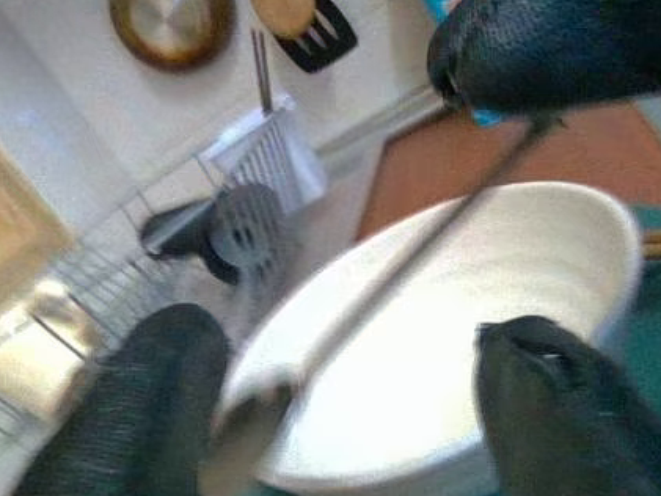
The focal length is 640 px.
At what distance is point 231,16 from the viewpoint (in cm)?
73.9

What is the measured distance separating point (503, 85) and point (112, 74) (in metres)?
0.773

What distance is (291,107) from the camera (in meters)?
0.621

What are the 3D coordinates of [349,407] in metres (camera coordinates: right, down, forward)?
(0.008, 0.073, 0.287)

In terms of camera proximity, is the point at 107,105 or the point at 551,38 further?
the point at 107,105

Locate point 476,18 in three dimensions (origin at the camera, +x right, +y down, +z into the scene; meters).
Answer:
(0.023, -0.036, 0.103)

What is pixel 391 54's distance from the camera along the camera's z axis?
2.450 feet

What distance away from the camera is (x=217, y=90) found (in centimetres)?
78.4

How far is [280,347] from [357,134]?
52.3 centimetres

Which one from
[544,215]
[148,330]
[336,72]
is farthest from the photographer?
[336,72]

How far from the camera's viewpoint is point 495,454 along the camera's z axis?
0.096 m

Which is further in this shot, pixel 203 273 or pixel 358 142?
pixel 358 142

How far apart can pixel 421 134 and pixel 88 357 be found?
0.423m

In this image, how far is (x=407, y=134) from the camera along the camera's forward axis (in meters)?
0.745

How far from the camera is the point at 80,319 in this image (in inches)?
19.38

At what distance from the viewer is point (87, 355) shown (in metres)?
0.493

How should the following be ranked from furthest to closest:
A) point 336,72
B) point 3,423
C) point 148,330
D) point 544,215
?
point 336,72
point 3,423
point 544,215
point 148,330

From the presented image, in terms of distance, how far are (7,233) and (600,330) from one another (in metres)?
0.684

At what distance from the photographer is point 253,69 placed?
770 mm

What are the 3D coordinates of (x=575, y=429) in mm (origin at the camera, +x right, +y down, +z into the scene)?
(27, 20, 71)

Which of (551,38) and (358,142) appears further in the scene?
(358,142)

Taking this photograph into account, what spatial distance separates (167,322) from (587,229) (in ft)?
0.613

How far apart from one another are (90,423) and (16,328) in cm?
47.2
